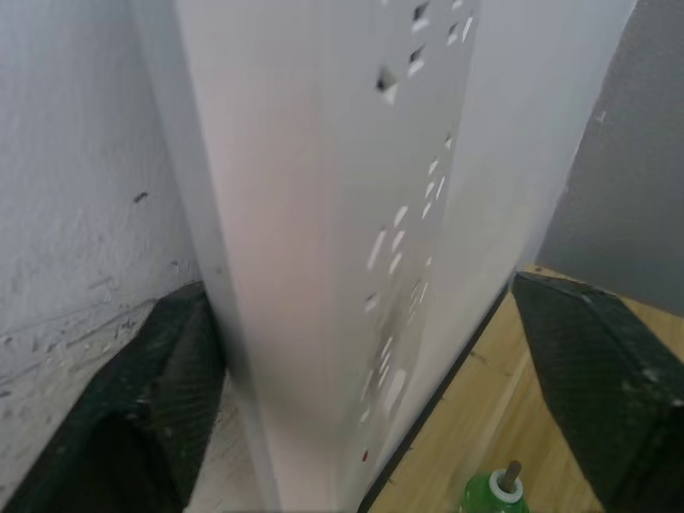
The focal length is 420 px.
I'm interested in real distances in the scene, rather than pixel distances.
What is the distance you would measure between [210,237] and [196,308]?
14mm

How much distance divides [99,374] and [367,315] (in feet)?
0.17

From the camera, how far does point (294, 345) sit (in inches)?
3.04

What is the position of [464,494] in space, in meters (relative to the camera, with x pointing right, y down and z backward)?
(0.089, 0.171, -0.301)

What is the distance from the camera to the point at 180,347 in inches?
2.64

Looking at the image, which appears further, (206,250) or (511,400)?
(511,400)

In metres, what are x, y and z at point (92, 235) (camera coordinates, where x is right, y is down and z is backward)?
(-0.043, -0.003, -0.073)

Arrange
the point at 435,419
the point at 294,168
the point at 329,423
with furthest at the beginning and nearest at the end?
the point at 435,419 > the point at 329,423 > the point at 294,168

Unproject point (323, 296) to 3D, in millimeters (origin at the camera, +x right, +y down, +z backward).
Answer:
(-3, 7, -72)

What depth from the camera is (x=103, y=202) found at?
7.2 centimetres

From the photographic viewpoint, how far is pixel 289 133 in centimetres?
5.9

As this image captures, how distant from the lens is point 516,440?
353mm

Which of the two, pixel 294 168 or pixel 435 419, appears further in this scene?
pixel 435 419

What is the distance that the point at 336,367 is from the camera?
84 mm

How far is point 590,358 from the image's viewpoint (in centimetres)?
7.0

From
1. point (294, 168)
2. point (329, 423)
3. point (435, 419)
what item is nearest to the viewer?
point (294, 168)

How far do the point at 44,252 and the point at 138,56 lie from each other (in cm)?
3.6

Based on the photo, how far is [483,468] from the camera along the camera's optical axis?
333 mm

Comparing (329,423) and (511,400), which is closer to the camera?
(329,423)

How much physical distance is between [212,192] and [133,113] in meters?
0.02

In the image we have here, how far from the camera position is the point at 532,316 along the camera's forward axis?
0.295ft

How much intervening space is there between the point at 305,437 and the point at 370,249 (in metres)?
0.05

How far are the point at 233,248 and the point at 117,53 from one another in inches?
1.37
